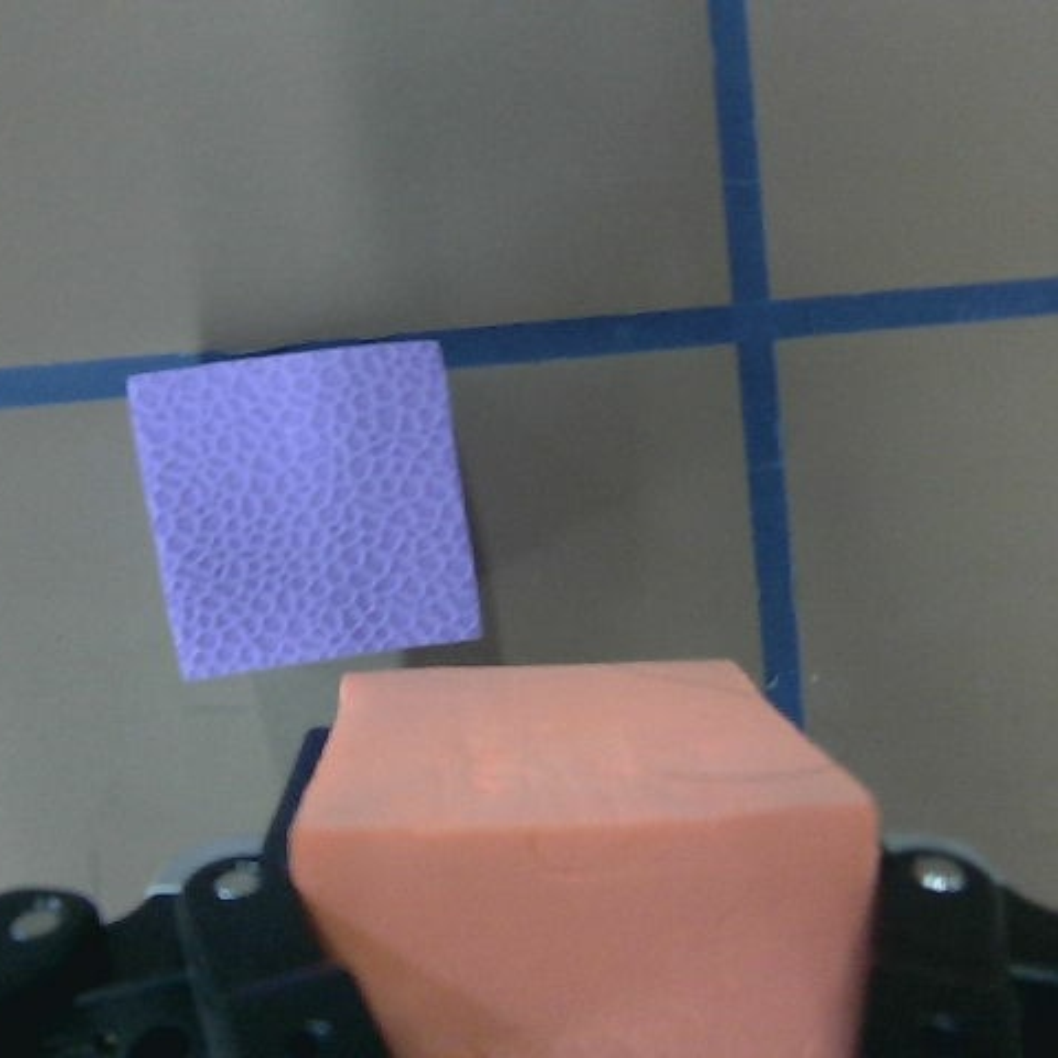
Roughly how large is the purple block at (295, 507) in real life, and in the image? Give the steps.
True size ≈ 6.2 cm
Edge pixels: (153, 529), (460, 483)
Apparent size = √((460 - 153)² + (529 - 483)²) = 310 px
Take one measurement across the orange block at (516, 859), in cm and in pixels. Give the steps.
True size ≈ 6.3 cm
Edge pixels: (292, 859), (876, 859)
Apparent size = 876 - 292 = 584 px
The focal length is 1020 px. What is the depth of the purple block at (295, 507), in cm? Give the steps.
Depth = focal length × true size / apparent size = 1020 × 6.2 / 310 = 20.4 cm
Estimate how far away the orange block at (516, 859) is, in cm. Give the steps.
Depth = focal length × true size / apparent size = 1020 × 6.3 / 584 = 11.0 cm
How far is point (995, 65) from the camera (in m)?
0.239
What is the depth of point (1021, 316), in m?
0.245
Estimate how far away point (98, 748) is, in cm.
23.9
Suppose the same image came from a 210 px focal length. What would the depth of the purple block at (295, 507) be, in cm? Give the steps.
Depth = focal length × true size / apparent size = 210 × 6.2 / 310 = 4.2 cm
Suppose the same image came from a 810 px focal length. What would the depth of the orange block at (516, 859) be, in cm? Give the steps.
Depth = focal length × true size / apparent size = 810 × 6.3 / 584 = 8.7 cm
